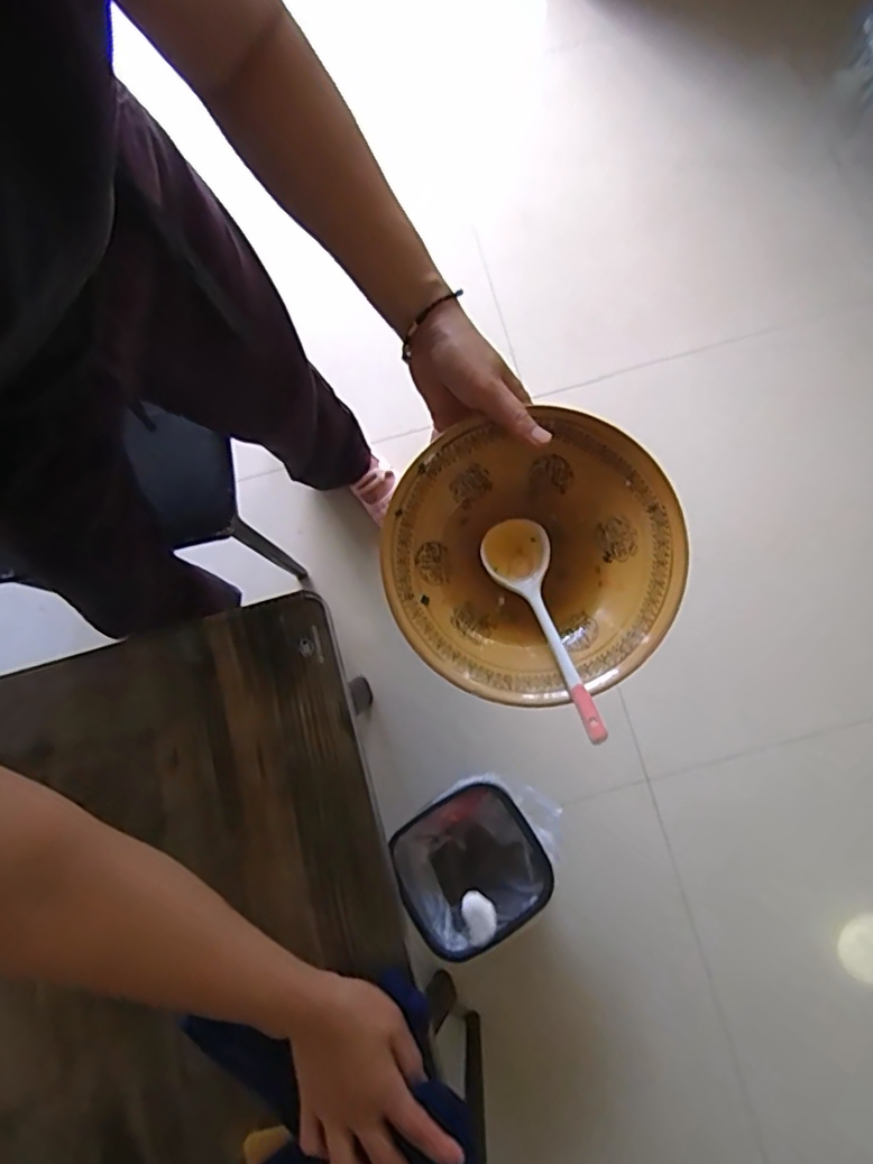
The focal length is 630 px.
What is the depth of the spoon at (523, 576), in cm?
43.1
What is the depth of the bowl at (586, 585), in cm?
44.0
